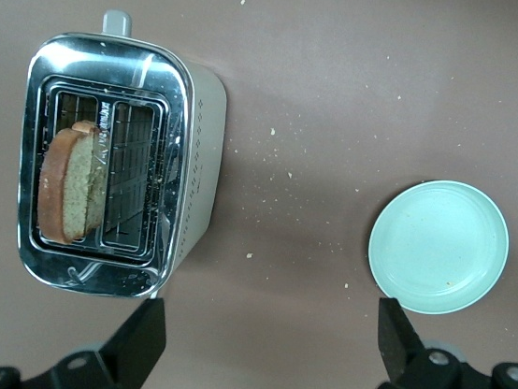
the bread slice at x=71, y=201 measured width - 5.9cm
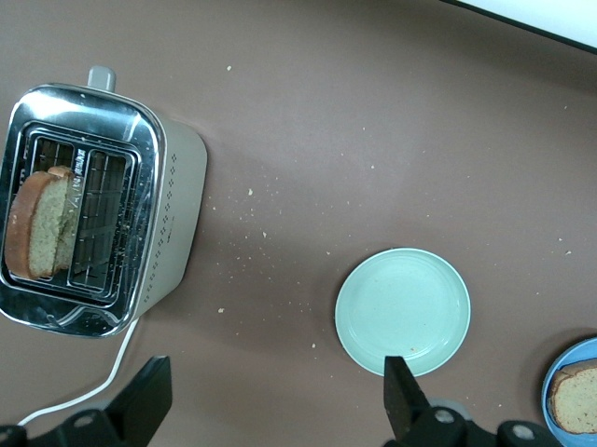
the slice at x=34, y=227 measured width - 4.6cm
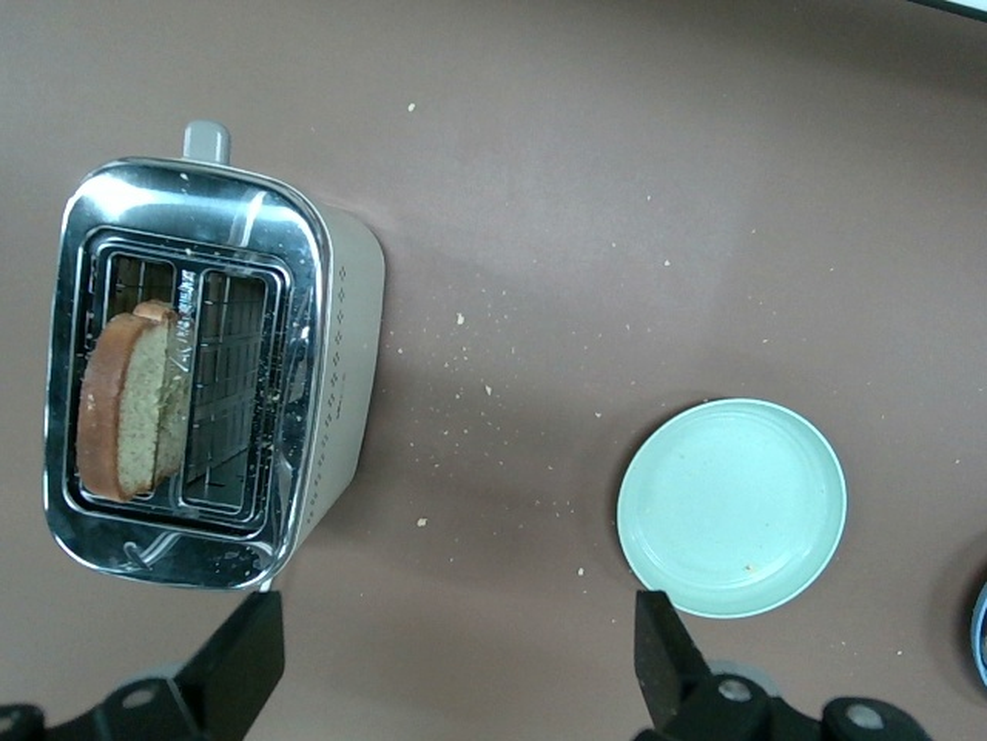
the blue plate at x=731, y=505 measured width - 20.1cm
